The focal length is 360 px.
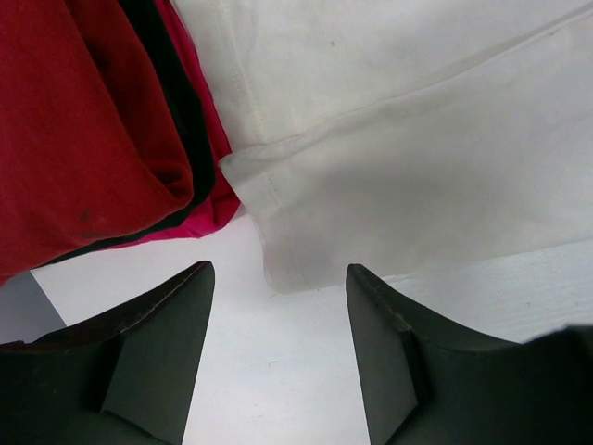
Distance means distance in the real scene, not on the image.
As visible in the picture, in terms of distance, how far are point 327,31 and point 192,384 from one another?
147mm

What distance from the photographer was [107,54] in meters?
0.122

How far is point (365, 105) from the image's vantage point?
0.155 m

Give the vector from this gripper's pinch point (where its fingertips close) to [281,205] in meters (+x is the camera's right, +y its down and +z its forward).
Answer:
(-0.001, -0.029, 0.037)

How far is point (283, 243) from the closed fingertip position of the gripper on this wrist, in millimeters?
46

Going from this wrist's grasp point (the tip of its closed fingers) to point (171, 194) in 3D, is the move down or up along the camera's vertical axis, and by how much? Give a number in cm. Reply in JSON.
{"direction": "up", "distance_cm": 2.9}

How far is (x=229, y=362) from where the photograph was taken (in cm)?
24.4

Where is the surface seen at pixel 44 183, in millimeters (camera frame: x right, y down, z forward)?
(-84, -15, 120)

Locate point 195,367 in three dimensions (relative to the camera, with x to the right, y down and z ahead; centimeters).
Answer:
(-3.5, 5.0, 12.9)

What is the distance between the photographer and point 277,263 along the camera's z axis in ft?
0.661

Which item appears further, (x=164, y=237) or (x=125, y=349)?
(x=164, y=237)

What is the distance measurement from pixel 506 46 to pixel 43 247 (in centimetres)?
19.5

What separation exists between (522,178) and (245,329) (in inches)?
6.71

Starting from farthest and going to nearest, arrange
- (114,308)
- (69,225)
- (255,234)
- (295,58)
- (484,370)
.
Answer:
(255,234) > (295,58) > (69,225) > (114,308) > (484,370)

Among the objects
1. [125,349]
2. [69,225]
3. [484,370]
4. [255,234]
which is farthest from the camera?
[255,234]

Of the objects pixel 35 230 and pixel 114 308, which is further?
pixel 35 230

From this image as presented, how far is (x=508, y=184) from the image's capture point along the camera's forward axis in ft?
0.482

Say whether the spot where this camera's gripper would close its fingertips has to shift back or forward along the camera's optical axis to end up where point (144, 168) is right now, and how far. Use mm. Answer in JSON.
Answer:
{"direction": "back", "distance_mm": 34}

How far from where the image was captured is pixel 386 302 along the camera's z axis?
3.92 inches

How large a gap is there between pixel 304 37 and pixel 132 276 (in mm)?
185

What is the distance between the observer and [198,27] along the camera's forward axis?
0.530ft

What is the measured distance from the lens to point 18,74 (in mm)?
109

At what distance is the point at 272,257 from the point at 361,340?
0.088 metres

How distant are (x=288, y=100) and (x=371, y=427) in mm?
134

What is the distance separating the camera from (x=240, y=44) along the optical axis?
0.162 meters

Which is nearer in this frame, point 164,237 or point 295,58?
point 295,58

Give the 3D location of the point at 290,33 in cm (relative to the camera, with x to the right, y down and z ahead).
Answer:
(-0.1, -8.4, 15.5)
